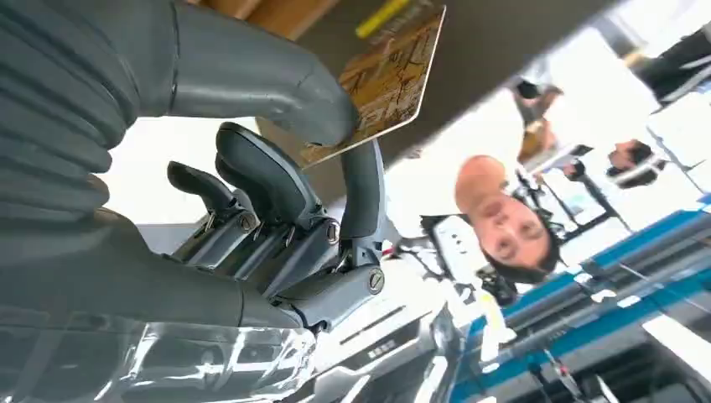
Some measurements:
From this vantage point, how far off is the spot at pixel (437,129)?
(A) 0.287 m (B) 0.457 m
A
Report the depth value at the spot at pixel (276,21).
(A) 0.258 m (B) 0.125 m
A
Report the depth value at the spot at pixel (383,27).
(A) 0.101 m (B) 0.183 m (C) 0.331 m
C
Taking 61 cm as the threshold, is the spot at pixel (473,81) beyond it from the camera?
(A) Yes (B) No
B
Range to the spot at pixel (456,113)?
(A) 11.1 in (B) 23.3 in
A
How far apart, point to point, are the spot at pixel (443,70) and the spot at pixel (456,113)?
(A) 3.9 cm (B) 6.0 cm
A
